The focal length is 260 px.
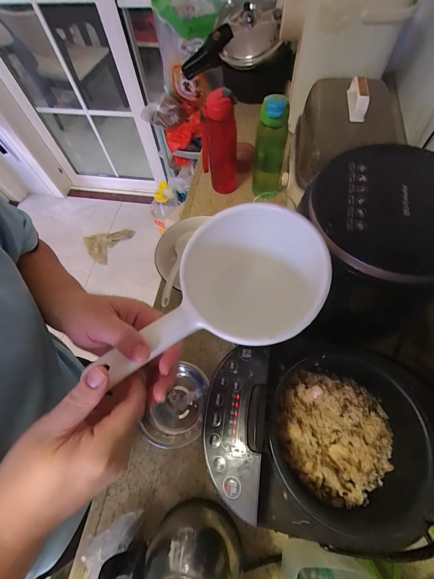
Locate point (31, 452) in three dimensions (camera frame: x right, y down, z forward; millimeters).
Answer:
(-134, 118, 188)

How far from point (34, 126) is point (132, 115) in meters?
0.628

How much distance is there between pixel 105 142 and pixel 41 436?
1.742 meters

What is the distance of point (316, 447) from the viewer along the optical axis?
1.251ft

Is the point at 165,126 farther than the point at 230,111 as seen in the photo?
Yes

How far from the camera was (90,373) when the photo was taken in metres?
0.203

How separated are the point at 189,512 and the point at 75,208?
1.835 m

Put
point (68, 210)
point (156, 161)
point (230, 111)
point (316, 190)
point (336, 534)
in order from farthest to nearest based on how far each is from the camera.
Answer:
point (68, 210) → point (156, 161) → point (230, 111) → point (316, 190) → point (336, 534)

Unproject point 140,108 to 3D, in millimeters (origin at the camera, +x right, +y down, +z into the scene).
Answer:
(-370, -867, 1254)

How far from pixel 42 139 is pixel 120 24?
0.871 m

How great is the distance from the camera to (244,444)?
326mm

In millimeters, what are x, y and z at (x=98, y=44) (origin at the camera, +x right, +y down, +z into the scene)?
(-886, -1833, 1951)

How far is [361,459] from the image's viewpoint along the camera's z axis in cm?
36.8

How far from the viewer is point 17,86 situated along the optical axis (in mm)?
1278

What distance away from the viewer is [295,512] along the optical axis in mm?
319

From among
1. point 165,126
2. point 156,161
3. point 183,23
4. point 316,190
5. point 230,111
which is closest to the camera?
point 316,190

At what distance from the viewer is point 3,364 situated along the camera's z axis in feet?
0.769

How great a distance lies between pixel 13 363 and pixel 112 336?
0.328ft

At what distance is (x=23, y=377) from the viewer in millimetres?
257

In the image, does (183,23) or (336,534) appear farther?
(183,23)

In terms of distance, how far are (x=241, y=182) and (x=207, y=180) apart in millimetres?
110

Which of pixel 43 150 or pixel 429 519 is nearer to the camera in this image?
pixel 429 519

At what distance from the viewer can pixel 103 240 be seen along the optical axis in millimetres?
1613
